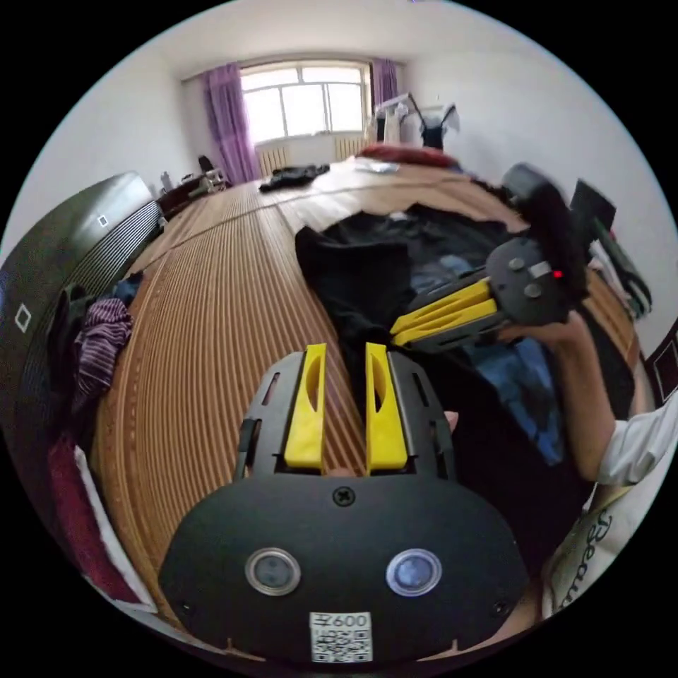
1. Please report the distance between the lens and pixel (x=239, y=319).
about 79.4 cm
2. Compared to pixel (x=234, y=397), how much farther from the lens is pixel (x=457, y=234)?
about 50.8 cm
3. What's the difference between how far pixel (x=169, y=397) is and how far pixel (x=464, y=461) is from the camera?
about 14.1 cm
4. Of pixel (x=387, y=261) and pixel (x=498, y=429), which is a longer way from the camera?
pixel (x=387, y=261)
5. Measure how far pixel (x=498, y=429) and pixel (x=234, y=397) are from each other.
about 88.3 cm
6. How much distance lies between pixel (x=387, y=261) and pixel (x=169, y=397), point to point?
about 114.5 cm
